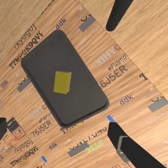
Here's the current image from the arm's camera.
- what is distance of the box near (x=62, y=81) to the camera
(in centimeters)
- The range from the camera to the box near (x=62, y=81) is 34.7cm.
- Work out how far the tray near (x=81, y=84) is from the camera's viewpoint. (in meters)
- Seen from the camera, the tray near (x=81, y=84) lies at a depth of 0.400m.
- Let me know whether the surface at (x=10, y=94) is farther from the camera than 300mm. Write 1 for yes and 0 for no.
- 1
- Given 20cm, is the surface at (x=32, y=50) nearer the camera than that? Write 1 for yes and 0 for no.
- 0
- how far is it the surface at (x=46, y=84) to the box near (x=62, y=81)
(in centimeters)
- The distance from the surface at (x=46, y=84) to the box near (x=62, y=81) is 9.7cm.
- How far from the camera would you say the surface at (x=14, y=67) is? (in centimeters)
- The surface at (x=14, y=67) is at a depth of 40.6cm.
